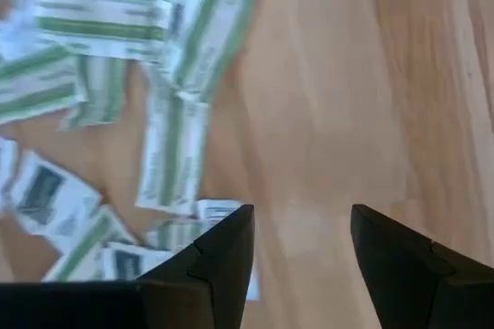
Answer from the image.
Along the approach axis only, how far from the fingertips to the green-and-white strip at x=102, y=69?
approx. 8.5 cm
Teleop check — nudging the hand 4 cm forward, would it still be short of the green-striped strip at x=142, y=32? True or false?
true
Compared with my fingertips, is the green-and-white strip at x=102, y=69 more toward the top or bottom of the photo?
top
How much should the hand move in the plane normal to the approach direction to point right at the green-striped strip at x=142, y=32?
left by 8.9 cm; up by 6.7 cm
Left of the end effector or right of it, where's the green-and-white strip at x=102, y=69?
left
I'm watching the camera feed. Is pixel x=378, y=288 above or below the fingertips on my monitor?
below
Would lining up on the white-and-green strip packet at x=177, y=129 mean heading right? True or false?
false
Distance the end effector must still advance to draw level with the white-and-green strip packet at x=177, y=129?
approx. 6.9 cm
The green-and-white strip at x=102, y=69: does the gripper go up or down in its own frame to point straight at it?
up
